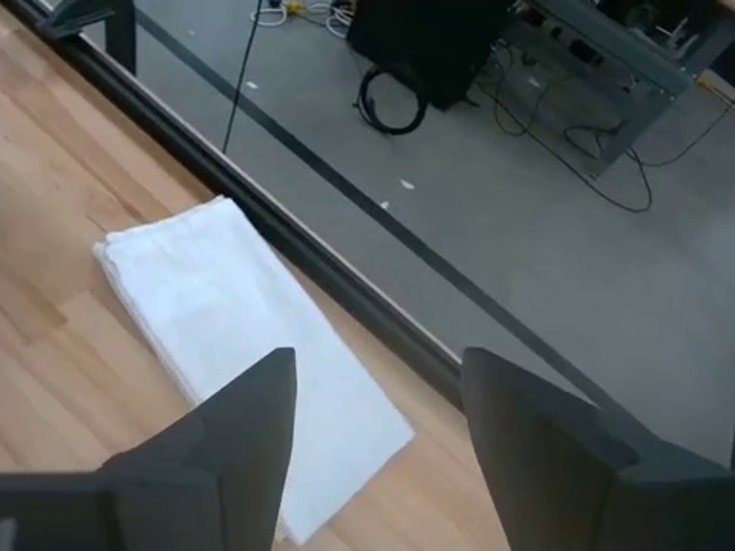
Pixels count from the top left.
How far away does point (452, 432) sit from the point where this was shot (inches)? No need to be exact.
14 inches.
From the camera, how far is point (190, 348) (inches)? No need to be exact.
12 inches.
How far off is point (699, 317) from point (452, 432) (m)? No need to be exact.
2.12 metres.
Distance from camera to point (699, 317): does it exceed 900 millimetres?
Yes.
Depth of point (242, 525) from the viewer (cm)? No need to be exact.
6 centimetres.
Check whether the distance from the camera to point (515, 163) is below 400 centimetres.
Yes.
